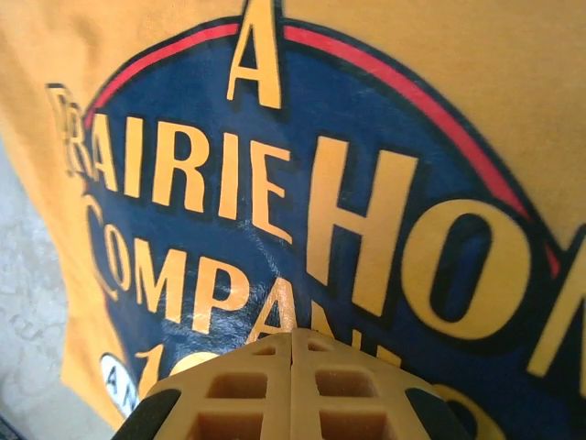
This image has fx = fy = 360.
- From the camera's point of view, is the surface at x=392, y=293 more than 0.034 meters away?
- Yes.
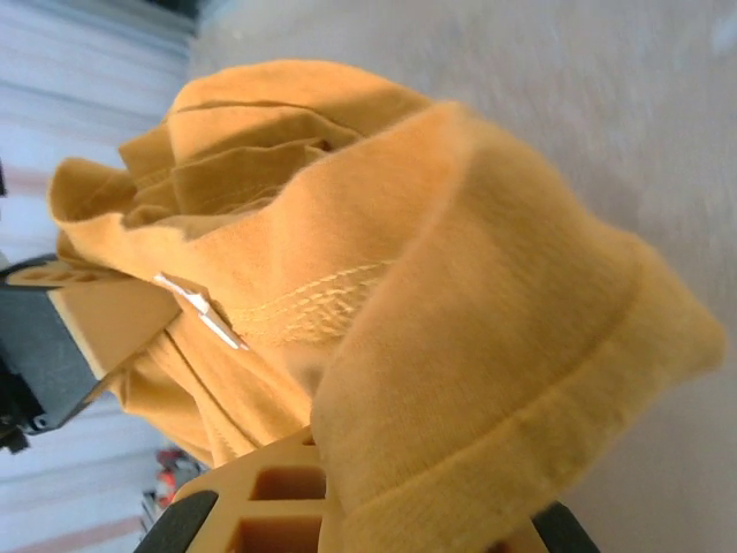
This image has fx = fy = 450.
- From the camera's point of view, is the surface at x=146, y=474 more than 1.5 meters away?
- No.
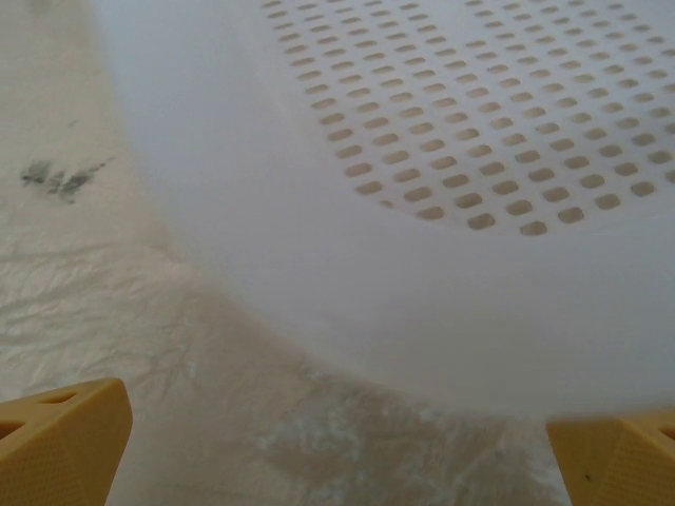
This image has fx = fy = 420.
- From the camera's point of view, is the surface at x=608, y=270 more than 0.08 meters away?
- Yes.
